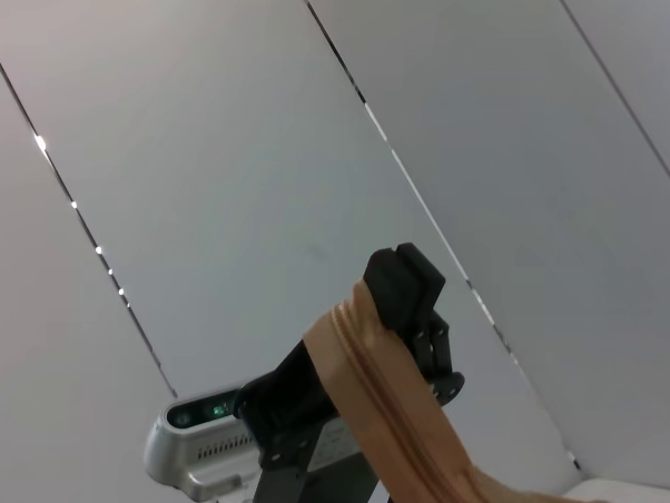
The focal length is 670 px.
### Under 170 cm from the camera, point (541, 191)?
yes

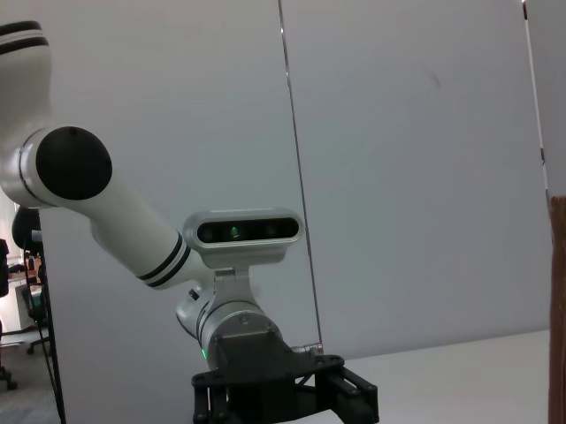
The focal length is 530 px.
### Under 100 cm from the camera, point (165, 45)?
yes

